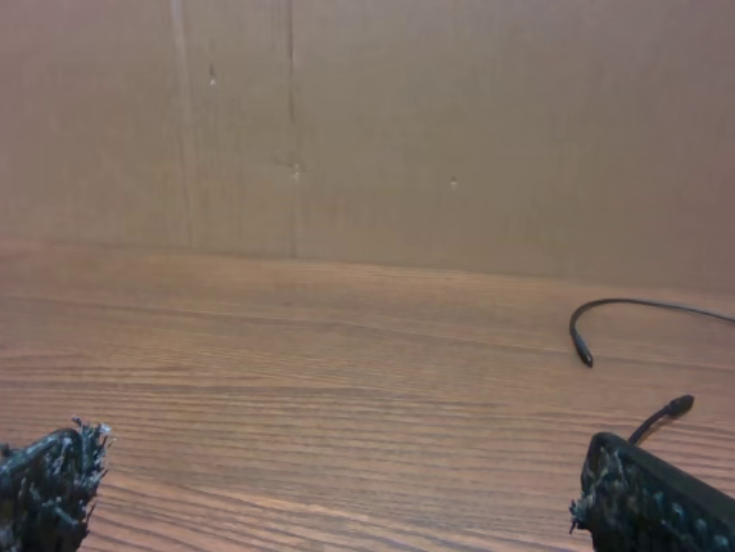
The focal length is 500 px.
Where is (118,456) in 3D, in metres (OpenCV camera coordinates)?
(-0.174, 0.126, 0.338)

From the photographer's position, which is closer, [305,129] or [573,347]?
[573,347]

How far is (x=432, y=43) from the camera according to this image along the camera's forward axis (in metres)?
0.538

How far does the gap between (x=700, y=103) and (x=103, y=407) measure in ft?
2.100

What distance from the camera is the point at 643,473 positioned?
3.14 inches

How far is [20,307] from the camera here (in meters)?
0.522

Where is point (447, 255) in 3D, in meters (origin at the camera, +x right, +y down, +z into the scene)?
(0.100, -0.026, 0.632)

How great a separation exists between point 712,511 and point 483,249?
56.8 centimetres

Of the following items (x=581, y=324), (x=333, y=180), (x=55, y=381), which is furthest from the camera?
(x=333, y=180)

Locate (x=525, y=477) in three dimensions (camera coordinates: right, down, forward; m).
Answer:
(0.105, 0.134, 0.336)

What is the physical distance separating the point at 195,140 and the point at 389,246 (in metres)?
0.281

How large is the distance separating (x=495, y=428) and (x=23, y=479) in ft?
1.150

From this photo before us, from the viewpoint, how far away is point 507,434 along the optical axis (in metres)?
0.371

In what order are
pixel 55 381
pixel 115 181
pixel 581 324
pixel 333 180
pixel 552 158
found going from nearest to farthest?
1. pixel 55 381
2. pixel 581 324
3. pixel 552 158
4. pixel 333 180
5. pixel 115 181

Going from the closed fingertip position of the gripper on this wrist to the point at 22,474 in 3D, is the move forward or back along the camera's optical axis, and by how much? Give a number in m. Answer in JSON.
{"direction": "back", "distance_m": 0.025}

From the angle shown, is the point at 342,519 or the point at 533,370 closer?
the point at 342,519

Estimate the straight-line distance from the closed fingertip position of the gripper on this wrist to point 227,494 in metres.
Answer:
0.257

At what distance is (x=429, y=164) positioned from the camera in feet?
1.940

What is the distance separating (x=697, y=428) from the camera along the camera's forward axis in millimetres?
384

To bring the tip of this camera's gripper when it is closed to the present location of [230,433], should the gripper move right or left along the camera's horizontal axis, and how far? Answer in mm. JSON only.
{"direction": "left", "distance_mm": 96}

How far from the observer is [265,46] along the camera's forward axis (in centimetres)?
56.2

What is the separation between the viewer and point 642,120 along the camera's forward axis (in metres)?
0.542

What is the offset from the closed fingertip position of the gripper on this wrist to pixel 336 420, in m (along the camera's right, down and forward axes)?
(-0.020, 0.076, 0.285)

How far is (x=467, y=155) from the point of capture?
0.581 metres

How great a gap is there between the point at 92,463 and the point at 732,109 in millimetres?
646

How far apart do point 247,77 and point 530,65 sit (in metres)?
0.319

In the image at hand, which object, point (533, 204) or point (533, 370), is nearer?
point (533, 370)
